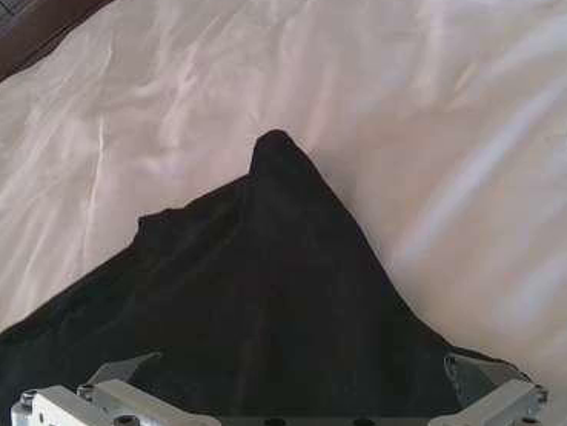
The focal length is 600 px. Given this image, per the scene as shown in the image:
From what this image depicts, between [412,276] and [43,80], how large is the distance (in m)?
1.06

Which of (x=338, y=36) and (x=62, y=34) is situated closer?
(x=338, y=36)

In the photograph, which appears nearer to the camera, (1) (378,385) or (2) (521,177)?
(1) (378,385)

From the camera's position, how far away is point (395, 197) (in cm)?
33.5

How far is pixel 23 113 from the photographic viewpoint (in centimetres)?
108.1

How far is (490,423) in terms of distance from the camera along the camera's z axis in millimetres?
127

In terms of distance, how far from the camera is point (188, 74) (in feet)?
2.21

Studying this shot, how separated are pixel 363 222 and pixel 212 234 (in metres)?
0.12

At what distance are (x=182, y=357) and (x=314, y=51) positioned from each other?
0.31 meters

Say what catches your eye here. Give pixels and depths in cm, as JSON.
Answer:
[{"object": "sleeve point", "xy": [278, 160], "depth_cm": 38.4}]

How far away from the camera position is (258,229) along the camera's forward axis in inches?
14.81

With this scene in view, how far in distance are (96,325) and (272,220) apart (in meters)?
0.14

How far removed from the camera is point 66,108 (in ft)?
2.73

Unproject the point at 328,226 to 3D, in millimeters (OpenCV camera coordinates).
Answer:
(25, 8, 342)

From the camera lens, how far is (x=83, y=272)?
0.47m

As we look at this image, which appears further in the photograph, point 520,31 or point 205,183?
point 205,183

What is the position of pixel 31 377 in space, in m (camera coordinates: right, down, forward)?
(-0.166, 0.109, 0.390)

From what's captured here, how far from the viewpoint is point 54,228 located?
57.1 centimetres
